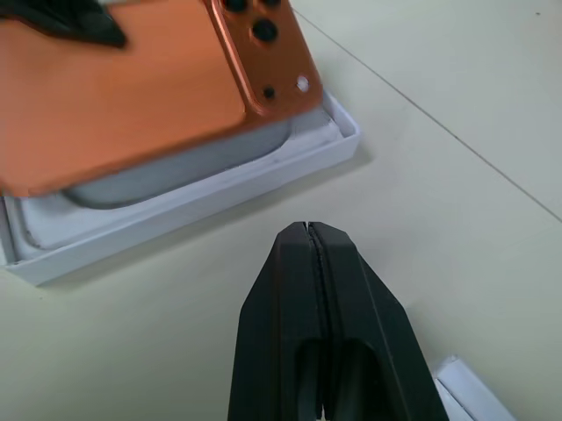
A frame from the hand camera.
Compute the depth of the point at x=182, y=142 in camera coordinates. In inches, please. 6.3 in
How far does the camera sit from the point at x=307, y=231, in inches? 3.4 in
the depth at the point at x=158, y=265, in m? 0.162 m
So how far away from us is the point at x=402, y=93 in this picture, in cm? 24.1 cm
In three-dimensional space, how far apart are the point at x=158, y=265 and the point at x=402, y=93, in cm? 19.6 cm
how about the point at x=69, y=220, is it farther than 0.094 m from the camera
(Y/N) Y
